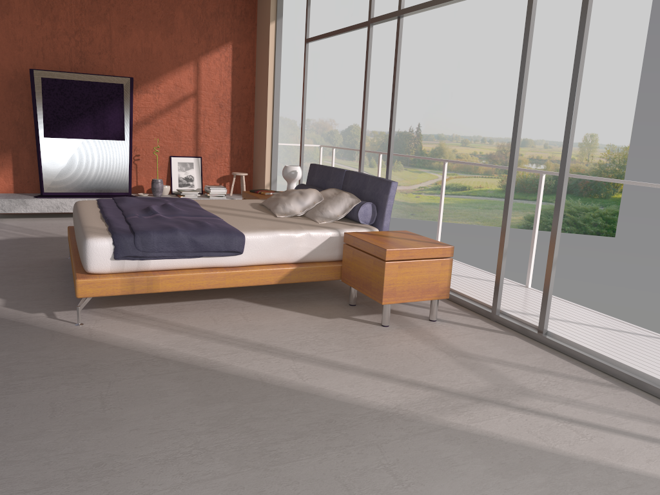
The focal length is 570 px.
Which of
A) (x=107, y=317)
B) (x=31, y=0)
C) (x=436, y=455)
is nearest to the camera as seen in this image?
(x=436, y=455)

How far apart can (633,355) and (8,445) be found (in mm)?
3377

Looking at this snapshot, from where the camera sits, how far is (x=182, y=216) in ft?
14.6

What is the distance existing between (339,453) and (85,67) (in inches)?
274

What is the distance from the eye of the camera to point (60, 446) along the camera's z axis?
92.0 inches

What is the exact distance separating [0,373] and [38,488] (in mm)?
1124

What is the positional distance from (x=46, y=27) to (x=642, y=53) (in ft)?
70.9

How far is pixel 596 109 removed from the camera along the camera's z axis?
2241 centimetres

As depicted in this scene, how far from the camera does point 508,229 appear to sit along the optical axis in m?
4.09

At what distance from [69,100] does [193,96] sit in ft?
5.58

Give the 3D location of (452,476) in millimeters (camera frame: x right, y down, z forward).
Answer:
(489, 913, 2278)

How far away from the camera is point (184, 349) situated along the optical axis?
3.39m

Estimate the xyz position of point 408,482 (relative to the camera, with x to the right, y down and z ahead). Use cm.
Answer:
(31, 91, 222)

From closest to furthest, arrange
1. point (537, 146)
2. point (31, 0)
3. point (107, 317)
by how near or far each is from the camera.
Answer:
point (107, 317)
point (31, 0)
point (537, 146)

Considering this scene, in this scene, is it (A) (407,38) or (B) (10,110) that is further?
(A) (407,38)

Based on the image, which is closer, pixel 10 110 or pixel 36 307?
pixel 36 307

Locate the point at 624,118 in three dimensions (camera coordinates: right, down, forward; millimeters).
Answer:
(11469, -5026, 22232)

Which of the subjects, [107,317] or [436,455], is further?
[107,317]

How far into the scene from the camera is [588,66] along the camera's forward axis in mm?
22201

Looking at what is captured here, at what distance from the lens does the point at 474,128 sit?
77.6ft

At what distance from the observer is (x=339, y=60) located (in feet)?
80.3

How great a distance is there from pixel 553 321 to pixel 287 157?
22516 millimetres

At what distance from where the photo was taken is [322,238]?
4390 millimetres
